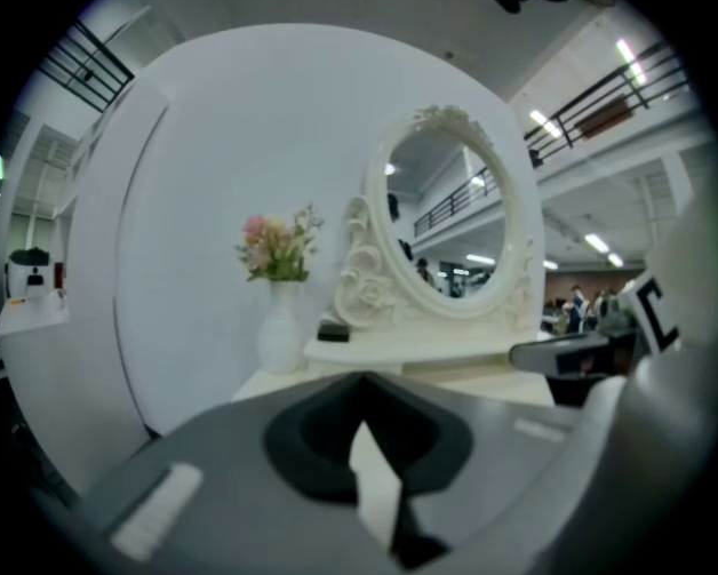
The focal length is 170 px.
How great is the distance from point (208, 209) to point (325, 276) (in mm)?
416

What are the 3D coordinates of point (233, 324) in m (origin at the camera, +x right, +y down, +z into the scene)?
(-0.342, 0.100, 0.406)

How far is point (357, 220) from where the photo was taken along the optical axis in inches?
14.81

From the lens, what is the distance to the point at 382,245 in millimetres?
378

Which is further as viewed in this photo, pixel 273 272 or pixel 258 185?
pixel 258 185

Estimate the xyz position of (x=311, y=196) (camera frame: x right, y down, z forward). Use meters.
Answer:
(-0.124, -0.239, 0.410)

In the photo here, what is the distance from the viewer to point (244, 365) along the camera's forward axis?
1.345 ft

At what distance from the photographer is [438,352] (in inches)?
11.55

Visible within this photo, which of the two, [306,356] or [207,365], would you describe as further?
[207,365]

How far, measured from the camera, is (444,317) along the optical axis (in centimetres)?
40.8

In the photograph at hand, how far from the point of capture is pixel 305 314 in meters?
0.42

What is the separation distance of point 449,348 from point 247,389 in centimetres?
40.1

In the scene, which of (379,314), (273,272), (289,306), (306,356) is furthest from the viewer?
(379,314)

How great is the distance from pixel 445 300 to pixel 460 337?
0.377 feet

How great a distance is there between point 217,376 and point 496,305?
86.0 centimetres

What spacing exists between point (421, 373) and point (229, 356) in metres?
0.52

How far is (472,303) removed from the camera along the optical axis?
16.17 inches

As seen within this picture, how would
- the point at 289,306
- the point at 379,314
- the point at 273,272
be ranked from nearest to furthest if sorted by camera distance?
the point at 273,272 < the point at 289,306 < the point at 379,314

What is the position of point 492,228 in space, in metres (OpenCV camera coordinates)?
(2.465, -1.106, 2.630)

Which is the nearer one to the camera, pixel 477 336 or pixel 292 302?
pixel 292 302

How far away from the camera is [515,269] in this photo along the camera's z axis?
42.3cm

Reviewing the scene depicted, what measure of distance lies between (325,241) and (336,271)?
8.0 centimetres

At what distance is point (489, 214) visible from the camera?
2.45 m
